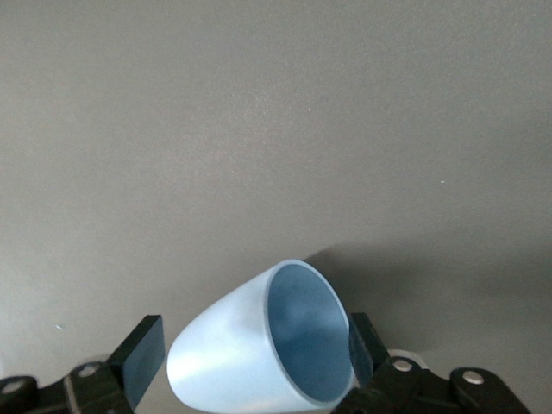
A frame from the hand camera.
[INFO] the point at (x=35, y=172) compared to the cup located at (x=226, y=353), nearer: the cup located at (x=226, y=353)
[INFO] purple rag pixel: not visible
